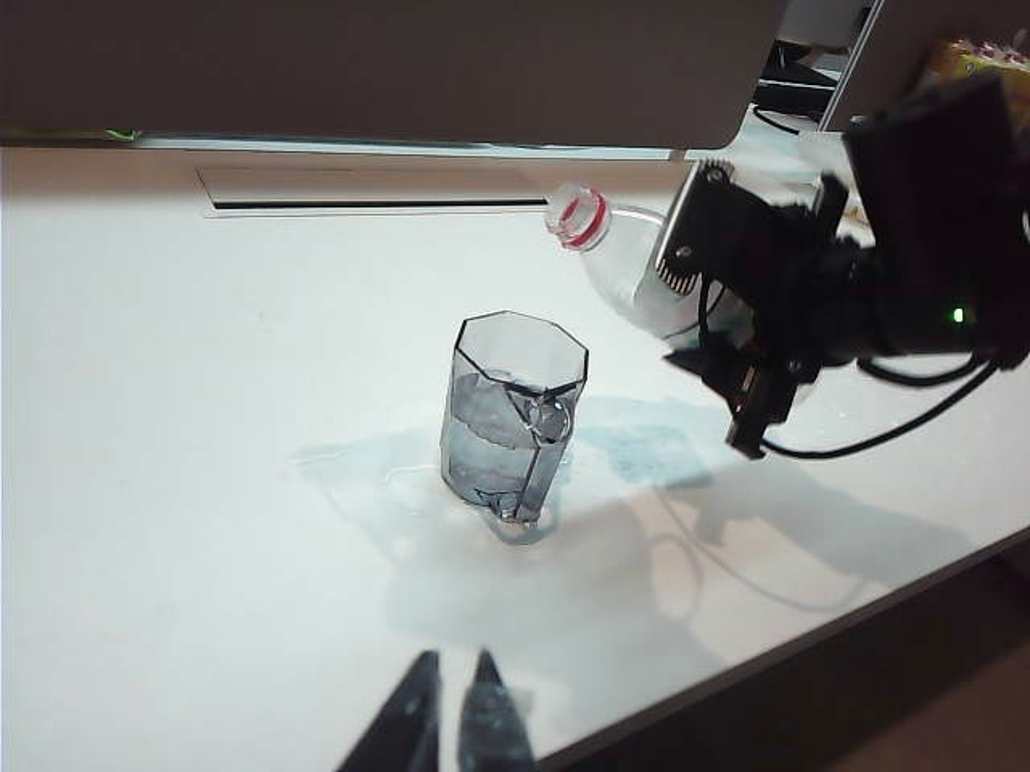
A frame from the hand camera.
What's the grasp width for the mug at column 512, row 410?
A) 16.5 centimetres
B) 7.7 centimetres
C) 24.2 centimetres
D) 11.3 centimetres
B
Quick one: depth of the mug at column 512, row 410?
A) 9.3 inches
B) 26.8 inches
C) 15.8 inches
C
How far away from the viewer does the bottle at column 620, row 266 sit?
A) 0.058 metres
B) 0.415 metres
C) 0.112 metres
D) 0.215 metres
B
